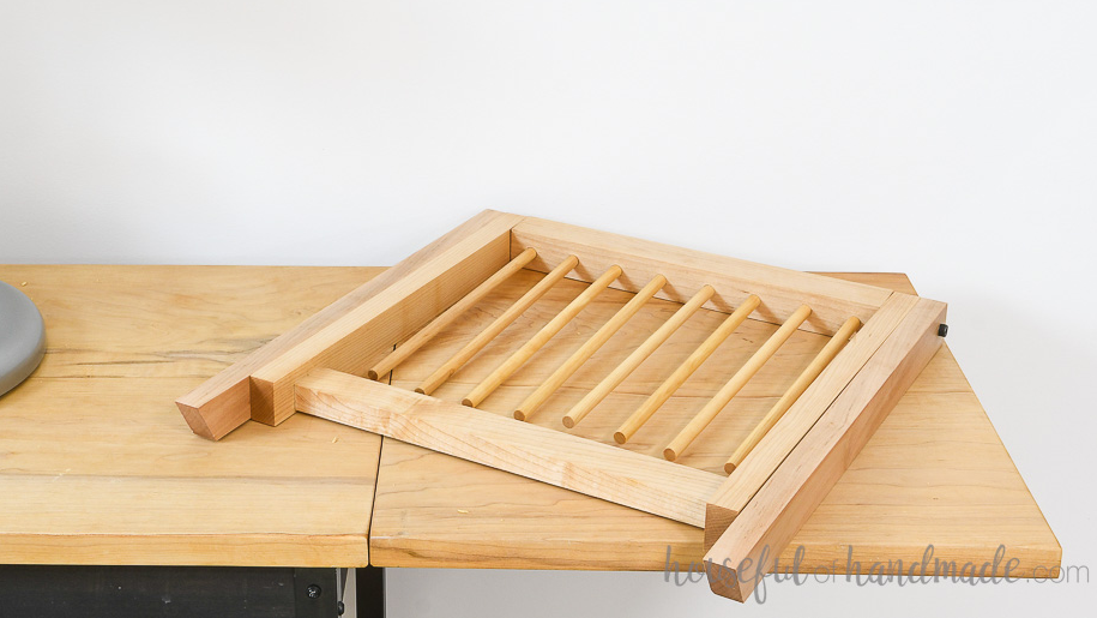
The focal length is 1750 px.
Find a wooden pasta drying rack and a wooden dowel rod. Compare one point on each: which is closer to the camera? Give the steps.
Wooden pasta drying rack: pixel (558, 453), depth ≈ 93.3 cm
Wooden dowel rod: pixel (495, 328), depth ≈ 107.8 cm
Comparison: 93.3 < 107.8
Closer: wooden pasta drying rack
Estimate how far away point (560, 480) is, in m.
0.93
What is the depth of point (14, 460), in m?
0.97
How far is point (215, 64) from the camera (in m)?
1.26
